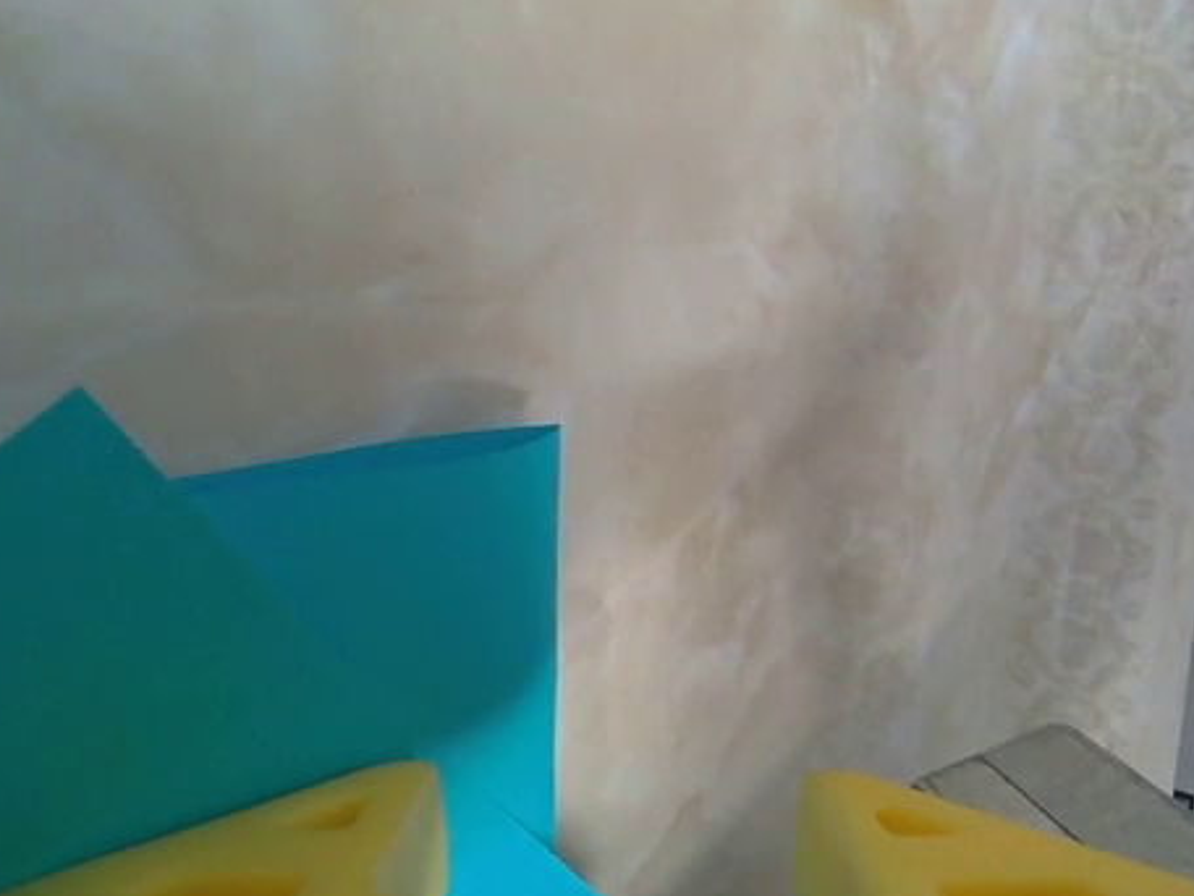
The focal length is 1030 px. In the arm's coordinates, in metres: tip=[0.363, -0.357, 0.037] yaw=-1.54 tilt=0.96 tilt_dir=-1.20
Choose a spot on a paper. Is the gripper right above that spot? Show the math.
Paper: at (184, 619)
Where the gripper would land: (484, 763)
Gap right in the picture ≈ -0.031 m
Gap up in the picture ≈ 0.024 m
Picture right, in the arm's axes = (cos(yaw), sin(yaw)) = (cos(-1.54), sin(-1.54)) = (0.031, -1.000)
Picture up, in the arm's axes = (-sin(yaw), cos(yaw)) = (1.000, 0.031)
Move = gap right × picture right + gap up × picture up = -0.031 × (0.031, -1.000) + 0.024 × (1.000, 0.031) = (0.023, 0.032) m
Goal = tip + move = (0.363, -0.357) + (0.023, 0.032) = (0.386, -0.325) m
Distance to move = √(0.023² + 0.032²) = 0.039 m
Lined up (within 0.02 m)? 0.039 ≥ 0.02, so no
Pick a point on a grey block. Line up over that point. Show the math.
Grey block: at (1074, 776)
Where the gripper would land: (484, 763)
Gap right in the picture ≈ 0.058 m
Gap up in the picture ≈ -0.012 m
Picture right, in the arm's axes = (cos(yaw), sin(yaw)) = (cos(-1.54), sin(-1.54)) = (0.031, -1.000)
Picture up, in the arm's axes = (-sin(yaw), cos(yaw)) = (1.000, 0.031)
Move = gap right × picture right + gap up × picture up = 0.058 × (0.031, -1.000) + (-0.012) × (1.000, 0.031) = (-0.010, -0.058) m
Goal = tip + move = (0.363, -0.357) + (-0.010, -0.058) = (0.353, -0.415) m
Distance to move = √((-0.010)² + (-0.058)²) = 0.059 m
Lined up before moving (within 0.02 m)? 0.059 ≥ 0.02, so no
